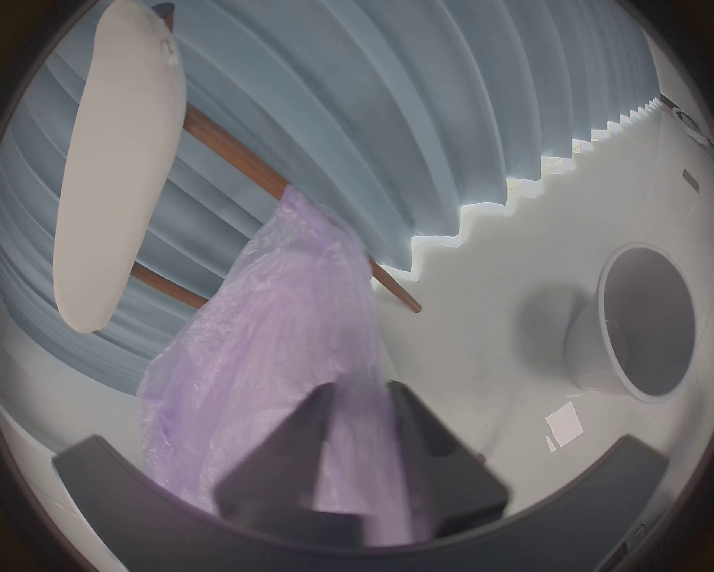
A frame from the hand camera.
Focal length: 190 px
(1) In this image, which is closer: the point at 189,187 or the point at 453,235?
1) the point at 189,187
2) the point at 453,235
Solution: 1
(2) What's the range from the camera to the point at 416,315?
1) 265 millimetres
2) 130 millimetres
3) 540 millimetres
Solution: 3
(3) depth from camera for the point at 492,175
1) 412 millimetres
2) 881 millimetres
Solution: 1
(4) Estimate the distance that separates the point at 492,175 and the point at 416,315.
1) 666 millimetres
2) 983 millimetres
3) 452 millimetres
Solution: 3
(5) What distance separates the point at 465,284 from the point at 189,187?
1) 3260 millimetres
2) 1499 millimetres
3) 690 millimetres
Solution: 3
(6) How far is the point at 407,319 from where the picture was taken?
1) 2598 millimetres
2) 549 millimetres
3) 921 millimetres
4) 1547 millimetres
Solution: 2
